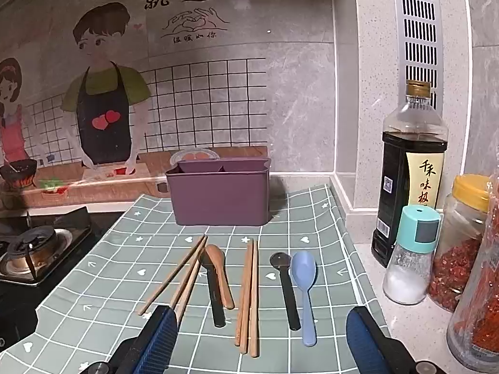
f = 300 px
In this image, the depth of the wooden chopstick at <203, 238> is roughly 50 centimetres.
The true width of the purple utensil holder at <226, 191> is 18 centimetres.
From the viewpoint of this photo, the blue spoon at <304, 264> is 40 centimetres away.
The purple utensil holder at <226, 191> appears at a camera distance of 52 centimetres.
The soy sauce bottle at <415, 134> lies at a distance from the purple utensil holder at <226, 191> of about 33 centimetres.
